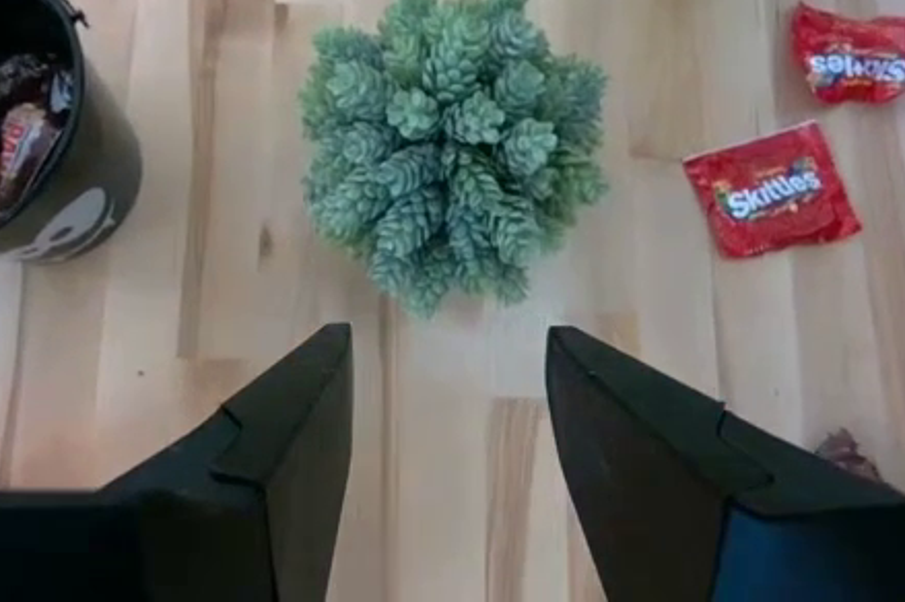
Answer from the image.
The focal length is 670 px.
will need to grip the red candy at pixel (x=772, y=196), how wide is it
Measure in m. 0.082m.
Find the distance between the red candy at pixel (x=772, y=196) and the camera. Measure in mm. 386mm.
